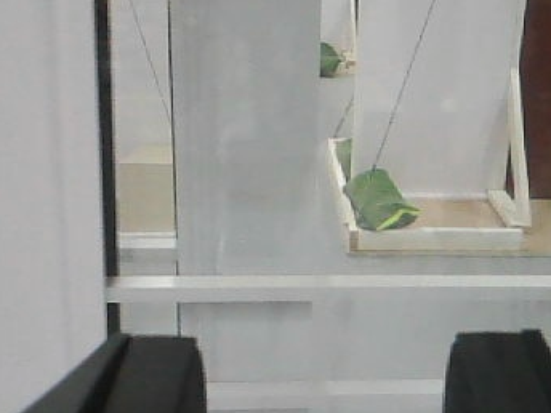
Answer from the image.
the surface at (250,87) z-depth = 0.409 meters
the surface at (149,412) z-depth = 0.096 meters
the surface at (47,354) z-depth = 0.434 meters
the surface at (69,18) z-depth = 0.371 meters
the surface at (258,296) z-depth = 0.440 meters
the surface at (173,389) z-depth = 0.101 meters
